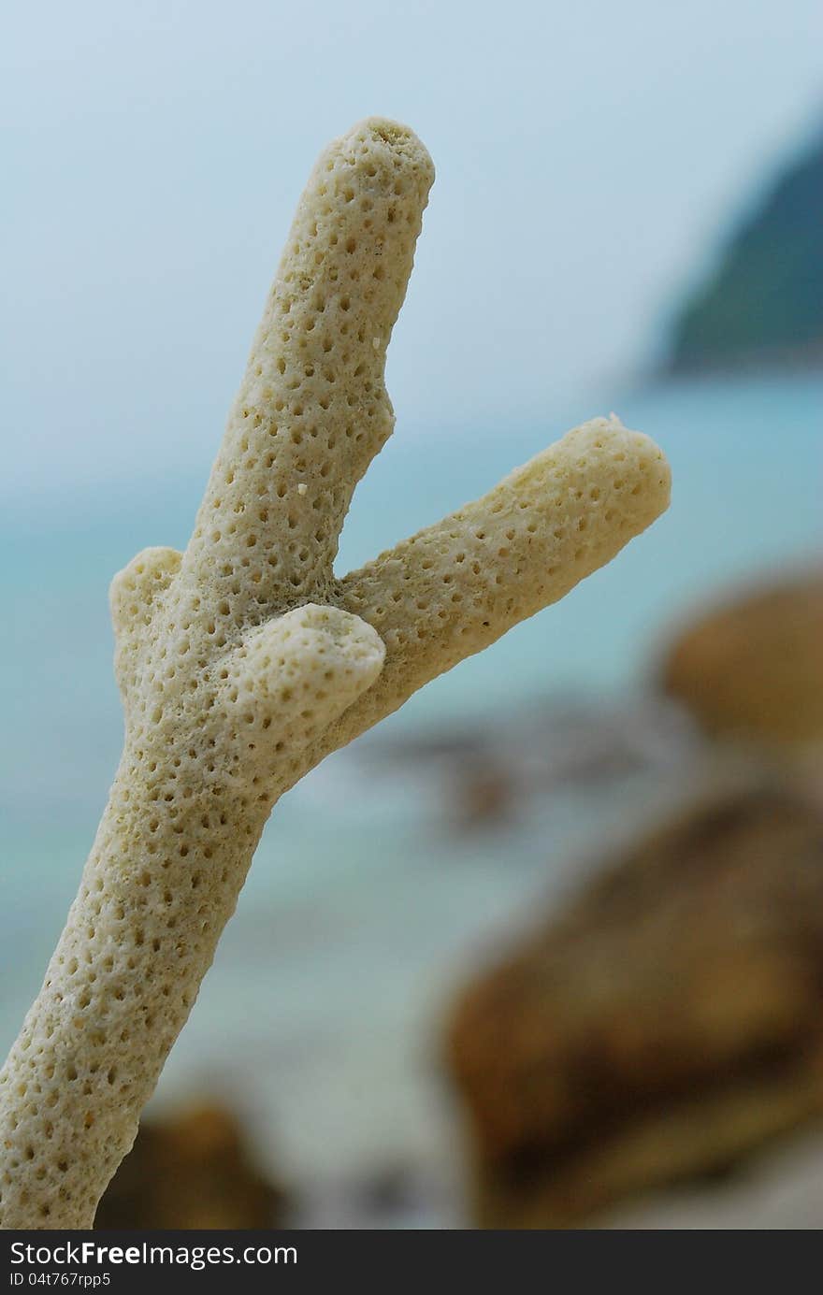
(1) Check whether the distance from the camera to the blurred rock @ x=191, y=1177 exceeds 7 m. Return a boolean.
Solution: False
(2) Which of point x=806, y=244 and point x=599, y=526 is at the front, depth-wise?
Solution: point x=599, y=526
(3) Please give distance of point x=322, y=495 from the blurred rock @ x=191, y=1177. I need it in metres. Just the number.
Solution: 1.79
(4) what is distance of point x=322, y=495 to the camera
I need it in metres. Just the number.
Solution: 1.82
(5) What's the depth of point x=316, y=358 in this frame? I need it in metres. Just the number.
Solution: 1.80
